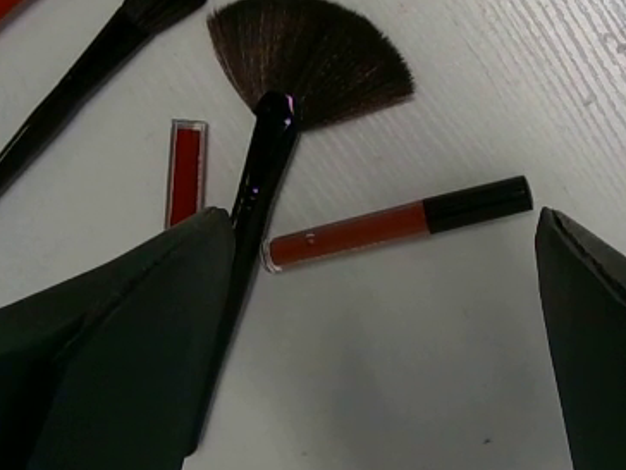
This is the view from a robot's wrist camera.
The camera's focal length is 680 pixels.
Operator: If the photo were rotated 180 degrees, which side of the fan brush near (305,61) would the black cap near (478,204) be on, left or right?
Robot: left
Operator: A point further along the ray from the fan brush near (305,61) past the black cap near (478,204) lies on which side of the black cap near (478,204), left or right?
Robot: right
Operator: Which of the black cap near (478,204) or the fan brush near (305,61) survives longer if the picture is cropped upward from its bottom?
Robot: the fan brush
